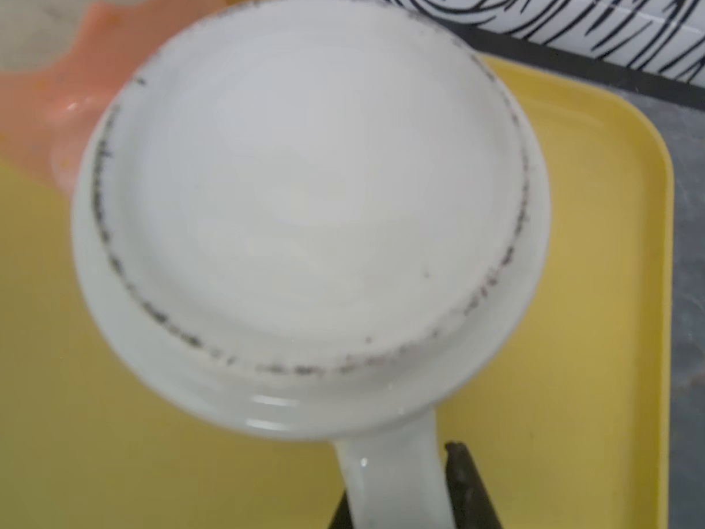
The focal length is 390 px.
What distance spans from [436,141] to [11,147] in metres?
0.13

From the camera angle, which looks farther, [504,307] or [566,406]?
[566,406]

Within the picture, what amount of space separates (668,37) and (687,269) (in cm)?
12.8

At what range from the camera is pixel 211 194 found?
6.4 centimetres

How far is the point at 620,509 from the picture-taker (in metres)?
0.12

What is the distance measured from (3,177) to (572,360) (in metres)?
0.21

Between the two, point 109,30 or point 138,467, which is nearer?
point 109,30

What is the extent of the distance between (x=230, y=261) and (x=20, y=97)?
0.08 meters

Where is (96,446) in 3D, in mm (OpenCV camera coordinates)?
(-74, 50, 133)

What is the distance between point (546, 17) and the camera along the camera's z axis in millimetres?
193

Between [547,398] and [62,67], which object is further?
[547,398]

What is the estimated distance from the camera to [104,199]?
0.209 feet

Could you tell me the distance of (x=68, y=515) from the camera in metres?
0.13

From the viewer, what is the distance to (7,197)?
0.16 m

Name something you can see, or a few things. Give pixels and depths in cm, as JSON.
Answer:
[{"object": "white mug", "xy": [309, 186], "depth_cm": 6.3}]

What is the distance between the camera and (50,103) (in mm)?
107

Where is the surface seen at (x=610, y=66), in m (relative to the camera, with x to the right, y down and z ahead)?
(0.150, -0.107, 0.197)

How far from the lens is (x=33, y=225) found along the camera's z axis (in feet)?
0.51
